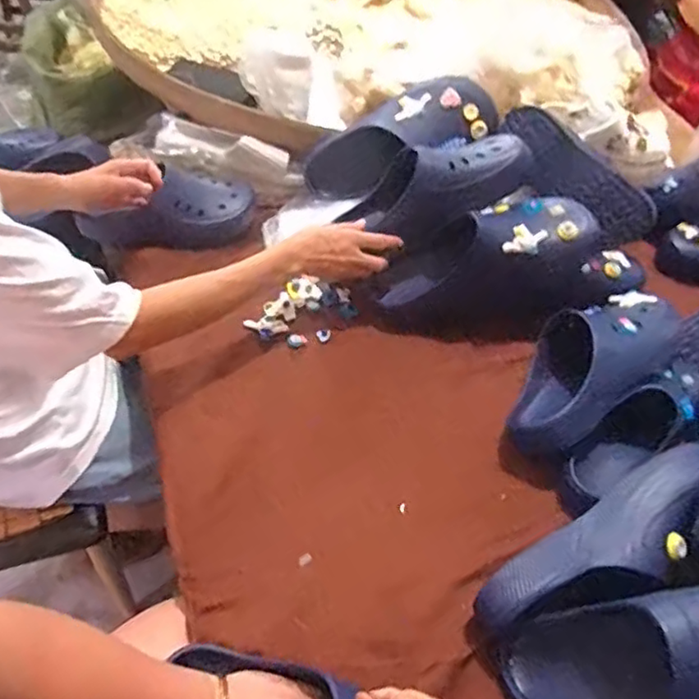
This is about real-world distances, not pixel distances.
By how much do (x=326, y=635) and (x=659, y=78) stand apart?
1.506m

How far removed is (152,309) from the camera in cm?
63.9

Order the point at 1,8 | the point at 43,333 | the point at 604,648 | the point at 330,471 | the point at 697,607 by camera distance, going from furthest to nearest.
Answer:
the point at 1,8, the point at 330,471, the point at 43,333, the point at 604,648, the point at 697,607

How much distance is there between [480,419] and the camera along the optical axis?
780 mm

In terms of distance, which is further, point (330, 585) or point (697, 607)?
point (330, 585)

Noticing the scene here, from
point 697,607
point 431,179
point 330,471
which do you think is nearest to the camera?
point 697,607

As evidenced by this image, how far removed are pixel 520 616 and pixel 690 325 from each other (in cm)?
49.3

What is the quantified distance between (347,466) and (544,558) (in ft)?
0.799

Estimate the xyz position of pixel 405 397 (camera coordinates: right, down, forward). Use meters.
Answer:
(0.071, 0.062, 0.790)

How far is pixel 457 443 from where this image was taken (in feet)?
2.464

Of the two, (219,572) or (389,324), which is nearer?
(219,572)

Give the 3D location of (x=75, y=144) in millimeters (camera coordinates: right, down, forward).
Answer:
(-500, -372, 1123)

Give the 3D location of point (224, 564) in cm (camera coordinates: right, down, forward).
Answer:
(-13.0, 22.4, 63.5)

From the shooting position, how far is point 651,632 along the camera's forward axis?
0.510m

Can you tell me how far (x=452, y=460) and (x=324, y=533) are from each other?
17.9cm

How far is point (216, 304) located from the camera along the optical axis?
0.697m

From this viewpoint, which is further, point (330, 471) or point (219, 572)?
point (330, 471)

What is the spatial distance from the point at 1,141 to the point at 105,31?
312 mm

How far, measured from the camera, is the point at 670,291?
0.994 meters

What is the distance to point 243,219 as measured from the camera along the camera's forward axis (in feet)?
3.120

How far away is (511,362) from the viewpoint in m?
0.860

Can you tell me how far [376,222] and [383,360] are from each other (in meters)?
0.193

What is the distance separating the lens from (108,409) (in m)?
0.880
